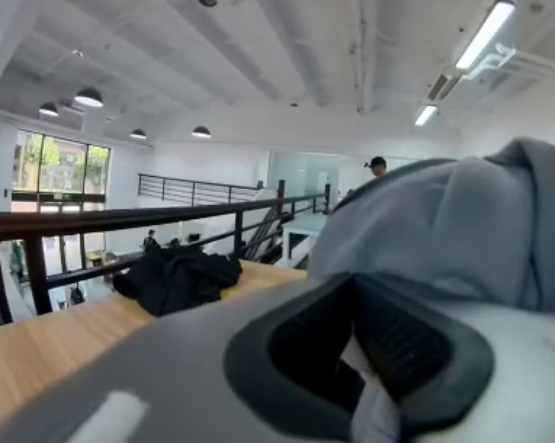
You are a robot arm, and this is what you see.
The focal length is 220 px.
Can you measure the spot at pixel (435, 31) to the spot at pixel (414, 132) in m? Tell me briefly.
Best guess: 3.23 meters.
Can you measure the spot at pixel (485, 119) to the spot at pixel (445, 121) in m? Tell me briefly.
Best guess: 1.25 meters.
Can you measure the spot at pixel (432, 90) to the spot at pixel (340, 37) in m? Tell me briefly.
Best guess: 1.78 meters.
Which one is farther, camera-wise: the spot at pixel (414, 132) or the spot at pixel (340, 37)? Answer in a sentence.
The spot at pixel (414, 132), it's more distant.
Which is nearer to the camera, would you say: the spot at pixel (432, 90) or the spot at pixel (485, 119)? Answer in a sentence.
The spot at pixel (432, 90) sits closer.
